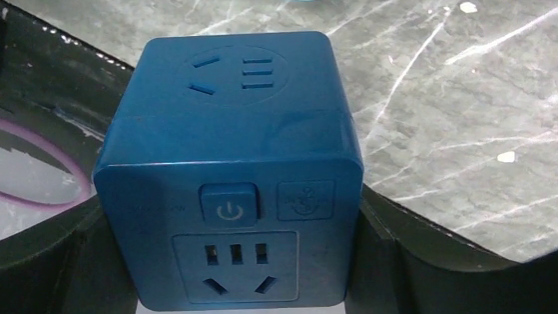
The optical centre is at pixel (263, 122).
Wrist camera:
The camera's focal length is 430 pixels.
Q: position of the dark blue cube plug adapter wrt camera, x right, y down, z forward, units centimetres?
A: (-0.8, 1.1, 9.3)
